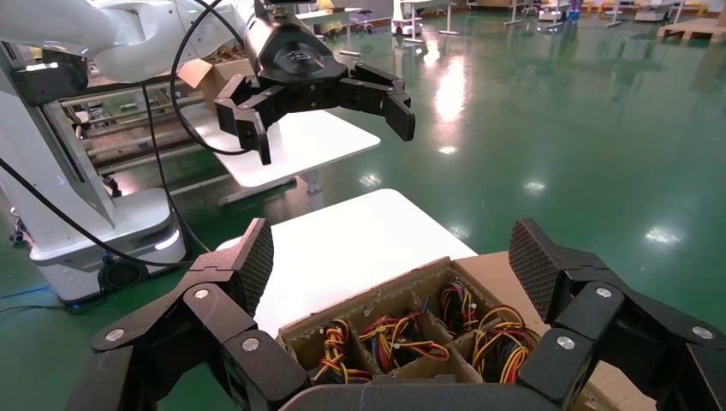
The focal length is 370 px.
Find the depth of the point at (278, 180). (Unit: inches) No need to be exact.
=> I'd say 52in.
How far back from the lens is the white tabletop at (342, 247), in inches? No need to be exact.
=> 39in from the camera.
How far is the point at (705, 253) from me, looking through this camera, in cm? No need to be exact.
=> 175cm.
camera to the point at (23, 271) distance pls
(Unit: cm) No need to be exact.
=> About 198cm.
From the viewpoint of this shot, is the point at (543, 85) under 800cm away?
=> Yep
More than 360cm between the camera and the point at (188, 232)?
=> Nope
